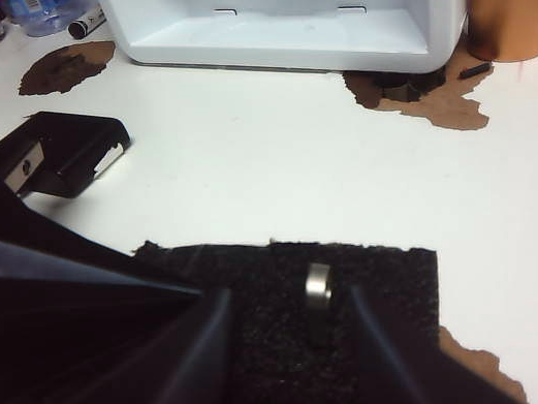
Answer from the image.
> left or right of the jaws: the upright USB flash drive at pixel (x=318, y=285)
right
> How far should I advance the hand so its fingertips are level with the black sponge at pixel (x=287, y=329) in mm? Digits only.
25
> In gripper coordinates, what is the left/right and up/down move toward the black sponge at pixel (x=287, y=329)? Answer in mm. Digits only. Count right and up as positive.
+10, -21
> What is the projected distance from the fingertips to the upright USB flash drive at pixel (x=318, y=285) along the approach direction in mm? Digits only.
22
